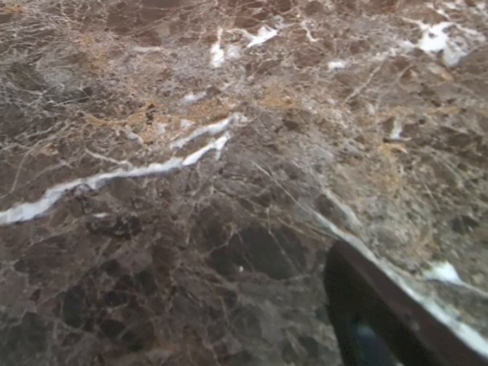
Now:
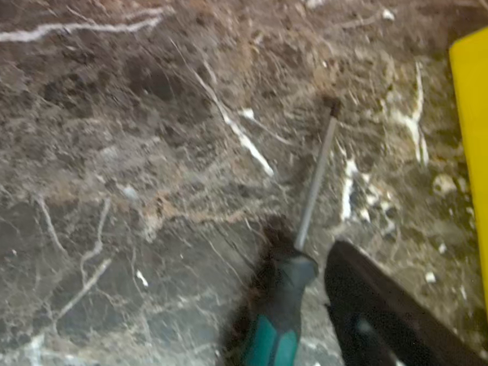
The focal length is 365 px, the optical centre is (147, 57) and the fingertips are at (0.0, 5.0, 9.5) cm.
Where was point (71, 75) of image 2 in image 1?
[107, 264]
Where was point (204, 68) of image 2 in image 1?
[328, 200]
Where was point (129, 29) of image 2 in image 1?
[185, 163]
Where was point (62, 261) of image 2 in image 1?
out of view
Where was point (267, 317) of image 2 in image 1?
out of view
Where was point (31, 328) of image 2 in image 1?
out of view
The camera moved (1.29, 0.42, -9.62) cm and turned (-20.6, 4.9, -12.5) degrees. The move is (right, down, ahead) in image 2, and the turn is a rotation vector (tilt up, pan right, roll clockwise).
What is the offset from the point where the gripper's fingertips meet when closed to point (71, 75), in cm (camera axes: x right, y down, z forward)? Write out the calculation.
Same point in image 1: (107, 264)
Lens distortion: small, but non-square pixels can throw off triangulation
Estimated depth ≈ 26.7 cm
Right of the camera = (x - centre x) * depth / focal length = (71 - 147) * 26.7 / 365 = -5.6 cm
Down from the camera = (y - centre y) * depth / focal length = (75 - 57) * 26.7 / 365 = 1.3 cm
From the fingertips = (right, down, depth) - fingertips = (-5.6, 1.3, 26.7) - (0.0, 5.0, 9.5) = (-5.6, -3.7, 17.2) cm
Between the fingers? no
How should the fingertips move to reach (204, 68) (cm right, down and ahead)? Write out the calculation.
Same point in image 1: (328, 200)
Lens distortion: small
Corrected for the turn = (328, 200) rotated by (20.6, -4.9, 12.5) degrees = (260, 89)
Disparity in x = 260 - 204 = 56 px
Pixels from centre = 260 - 147 = 113 px
Depth = (focal length * move right - pixels from centre * move ahead) / disparity = (365 * 1.29 - 113 * (-9.62)) / 56 = (470.85 - (-1087.06)) / 56 = 1557.91 / 56 = 27.8 cm
Right of the camera = (x - centre x) * depth / focal length = (204 - 147) * 27.8 / 365 = 4.3 cm
Down from the camera = (y - centre y) * depth / focal length = (68 - 57) * 27.8 / 365 = 0.8 cm
From the fingertips = (right, down, depth) - fingertips = (4.3, 0.8, 27.8) - (0.0, 5.0, 9.5) = (4.3, -4.2, 18.3) cm
Between the fingers? no
